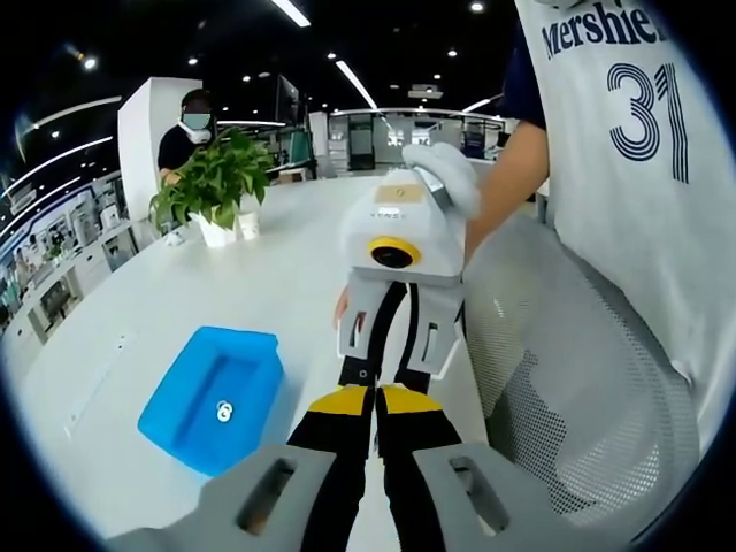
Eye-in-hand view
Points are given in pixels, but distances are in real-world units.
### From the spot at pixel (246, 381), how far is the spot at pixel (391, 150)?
6.219 metres

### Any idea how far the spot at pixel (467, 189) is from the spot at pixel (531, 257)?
0.209 metres

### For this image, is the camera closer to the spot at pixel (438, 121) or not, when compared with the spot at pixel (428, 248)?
no

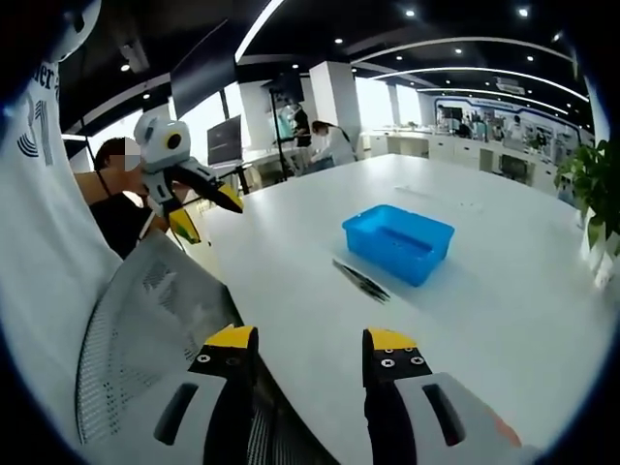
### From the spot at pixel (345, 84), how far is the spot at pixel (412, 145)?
2.097 metres

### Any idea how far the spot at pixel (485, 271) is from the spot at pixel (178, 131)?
0.505 metres

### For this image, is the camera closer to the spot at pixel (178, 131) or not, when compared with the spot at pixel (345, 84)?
yes

